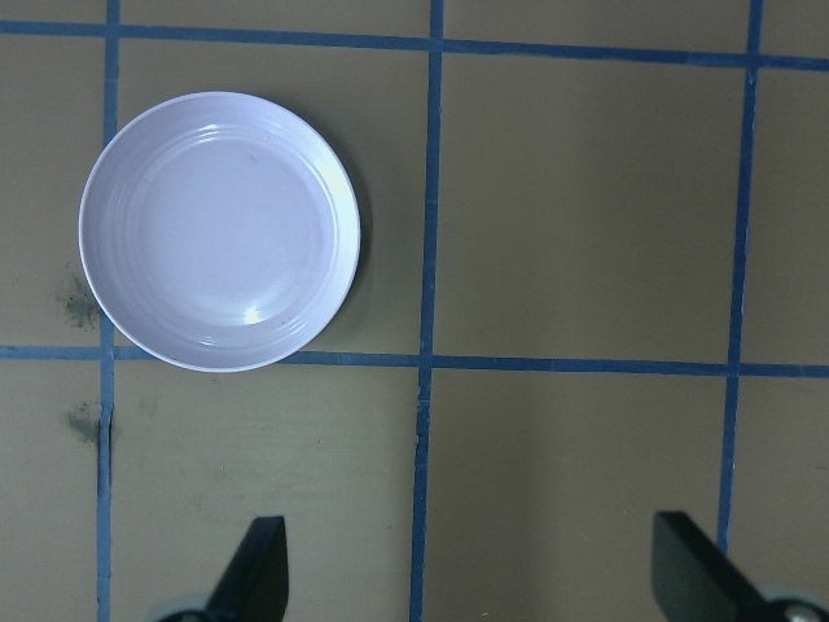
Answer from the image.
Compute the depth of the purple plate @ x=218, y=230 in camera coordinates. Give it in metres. Approximately 0.450 metres.
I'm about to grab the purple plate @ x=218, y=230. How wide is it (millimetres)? Approximately 200 millimetres.
